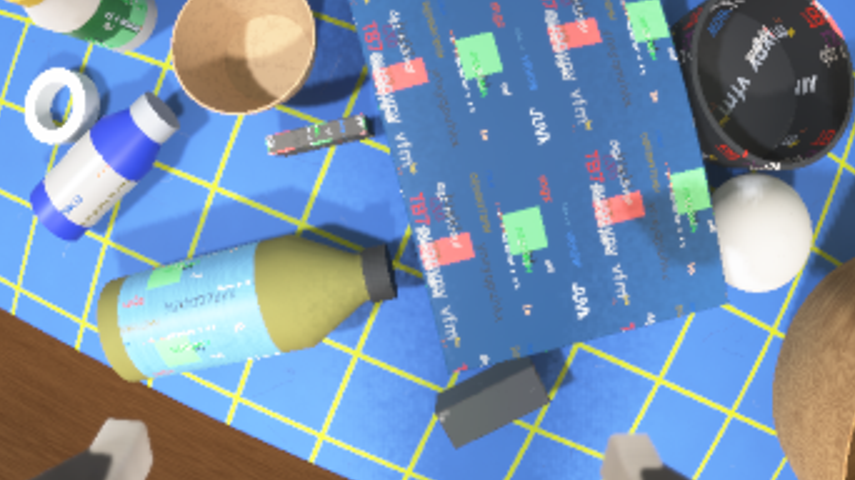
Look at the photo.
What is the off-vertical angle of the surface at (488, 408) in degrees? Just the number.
90
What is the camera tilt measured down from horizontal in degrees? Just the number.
84
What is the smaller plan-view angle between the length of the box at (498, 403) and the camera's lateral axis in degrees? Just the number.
29
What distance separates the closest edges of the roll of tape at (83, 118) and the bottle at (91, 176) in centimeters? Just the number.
1.1
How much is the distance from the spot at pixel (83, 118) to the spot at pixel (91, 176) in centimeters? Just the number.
5.1
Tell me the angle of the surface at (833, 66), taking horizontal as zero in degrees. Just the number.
89
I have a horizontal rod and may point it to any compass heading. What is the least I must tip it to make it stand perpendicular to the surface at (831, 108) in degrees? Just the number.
1
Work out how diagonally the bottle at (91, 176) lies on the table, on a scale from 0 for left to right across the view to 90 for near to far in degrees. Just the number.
37
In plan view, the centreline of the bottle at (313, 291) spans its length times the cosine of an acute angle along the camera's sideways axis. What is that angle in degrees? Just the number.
13
